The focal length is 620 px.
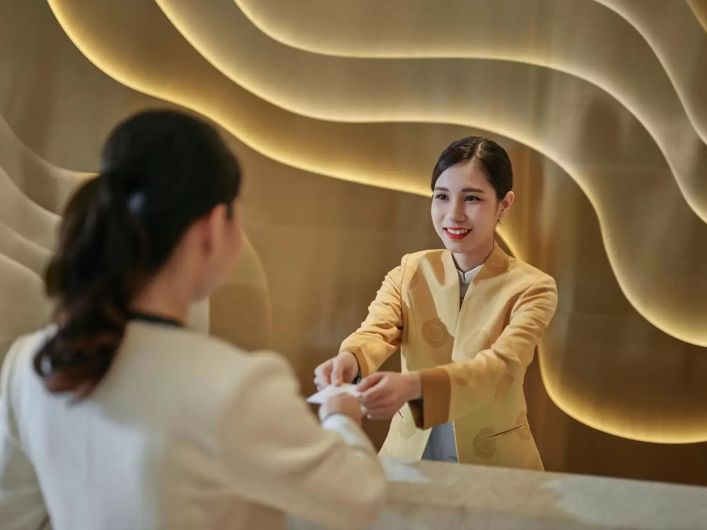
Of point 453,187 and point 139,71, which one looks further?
point 139,71

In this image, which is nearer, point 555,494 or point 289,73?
point 555,494

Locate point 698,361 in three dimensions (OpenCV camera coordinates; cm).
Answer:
(112, 32, 201)

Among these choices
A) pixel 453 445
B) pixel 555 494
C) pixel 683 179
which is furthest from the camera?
pixel 683 179

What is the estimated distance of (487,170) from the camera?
1.56 meters

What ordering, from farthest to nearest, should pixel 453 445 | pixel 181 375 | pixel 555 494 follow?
pixel 453 445, pixel 555 494, pixel 181 375

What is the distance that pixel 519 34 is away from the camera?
203cm

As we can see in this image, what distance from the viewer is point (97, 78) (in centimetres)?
213

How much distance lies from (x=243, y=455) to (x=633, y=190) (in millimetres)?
1776

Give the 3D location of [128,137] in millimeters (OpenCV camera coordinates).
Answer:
(-238, -135, 649)

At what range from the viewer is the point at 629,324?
2011 millimetres

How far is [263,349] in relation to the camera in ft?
6.85

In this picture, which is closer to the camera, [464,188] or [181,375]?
[181,375]

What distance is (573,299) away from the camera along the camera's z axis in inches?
79.4

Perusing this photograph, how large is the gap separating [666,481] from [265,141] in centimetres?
176

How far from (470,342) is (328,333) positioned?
685 mm

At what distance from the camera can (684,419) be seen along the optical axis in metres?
2.01

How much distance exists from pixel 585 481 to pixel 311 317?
119 centimetres

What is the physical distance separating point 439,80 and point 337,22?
403 millimetres

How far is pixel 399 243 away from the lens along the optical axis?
2068 millimetres

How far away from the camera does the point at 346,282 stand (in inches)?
82.7

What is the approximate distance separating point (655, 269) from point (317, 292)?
111 cm

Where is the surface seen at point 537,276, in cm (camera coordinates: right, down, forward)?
(46, 3, 155)
